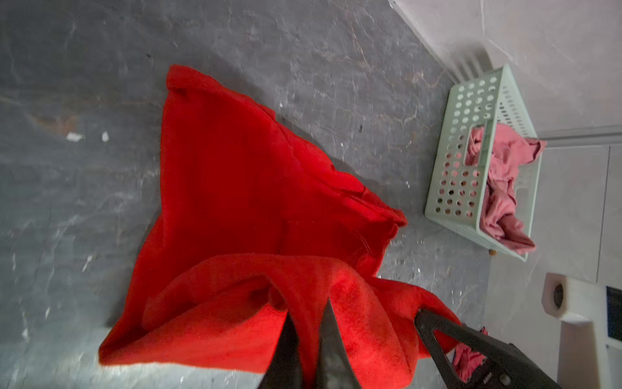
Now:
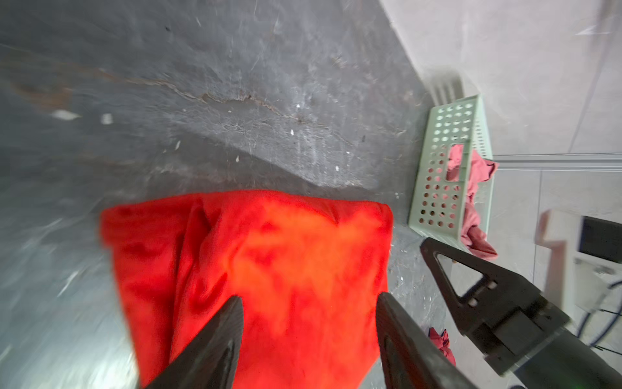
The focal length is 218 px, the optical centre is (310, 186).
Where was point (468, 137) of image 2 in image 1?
[491, 116]
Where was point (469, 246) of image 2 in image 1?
[500, 237]
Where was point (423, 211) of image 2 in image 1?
[440, 200]
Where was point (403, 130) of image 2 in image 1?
[413, 115]
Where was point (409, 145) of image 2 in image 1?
[423, 130]
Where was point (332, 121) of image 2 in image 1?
[321, 115]
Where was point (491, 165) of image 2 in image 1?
[535, 145]
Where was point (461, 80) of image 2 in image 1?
[487, 52]
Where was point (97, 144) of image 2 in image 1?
[100, 157]
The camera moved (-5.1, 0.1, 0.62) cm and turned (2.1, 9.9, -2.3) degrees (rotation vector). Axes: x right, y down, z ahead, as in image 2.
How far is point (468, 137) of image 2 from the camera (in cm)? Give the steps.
Match in image 1: (491, 116)
Lens distortion: small
Corrected for the turn = (491, 116) rotated by (-2.1, -9.9, 2.3) degrees = (436, 138)
Shift in x = 436 - 468 = -32 px
Pixels from centre = 436 - 310 = 126 px
Depth = (focal length * move right - pixels from centre * move ahead) / shift = (218 * (-5.1) - 126 * 0.62) / (-32) = (-1111.8 - 78.12) / (-32) = -1189.92 / (-32) = 37.2 cm
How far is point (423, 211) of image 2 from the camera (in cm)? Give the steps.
Match in image 1: (440, 200)
Lens distortion: small
Corrected for the turn = (440, 200) rotated by (-2.1, -9.9, 2.3) degrees = (393, 211)
Shift in x = 393 - 423 = -30 px
Pixels from centre = 393 - 310 = 83 px
Depth = (focal length * move right - pixels from centre * move ahead) / shift = (218 * (-5.1) - 83 * 0.62) / (-30) = (-1111.8 - 51.46) / (-30) = -1163.26 / (-30) = 38.8 cm
